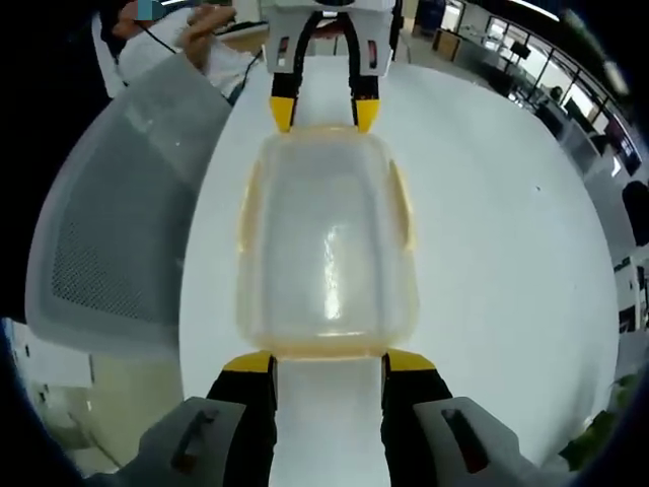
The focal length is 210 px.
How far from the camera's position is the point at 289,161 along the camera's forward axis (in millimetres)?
216

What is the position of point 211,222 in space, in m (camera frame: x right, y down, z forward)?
(-0.134, -0.032, 0.220)

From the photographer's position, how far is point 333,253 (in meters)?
0.184

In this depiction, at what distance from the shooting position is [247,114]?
0.982ft

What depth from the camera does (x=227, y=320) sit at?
181 mm

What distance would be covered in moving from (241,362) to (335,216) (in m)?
0.147

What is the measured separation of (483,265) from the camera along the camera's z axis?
0.203 meters

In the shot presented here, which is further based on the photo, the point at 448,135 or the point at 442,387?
the point at 448,135

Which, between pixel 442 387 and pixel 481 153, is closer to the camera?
pixel 442 387

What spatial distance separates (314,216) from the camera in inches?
7.72

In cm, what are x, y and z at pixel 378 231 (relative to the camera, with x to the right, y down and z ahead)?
(4.6, -1.7, 19.2)

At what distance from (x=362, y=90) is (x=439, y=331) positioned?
9.04 inches

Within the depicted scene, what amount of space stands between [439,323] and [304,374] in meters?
0.135

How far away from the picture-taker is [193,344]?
0.559 ft

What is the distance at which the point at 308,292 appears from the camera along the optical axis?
17.1cm

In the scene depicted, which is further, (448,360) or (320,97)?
(320,97)

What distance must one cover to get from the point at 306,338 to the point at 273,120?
31.3cm

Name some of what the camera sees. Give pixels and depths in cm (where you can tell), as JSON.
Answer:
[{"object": "chair", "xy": [112, 213]}, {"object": "container", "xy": [327, 244], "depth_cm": 18.7}, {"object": "side latch", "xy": [406, 208]}, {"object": "person", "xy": [194, 41]}]
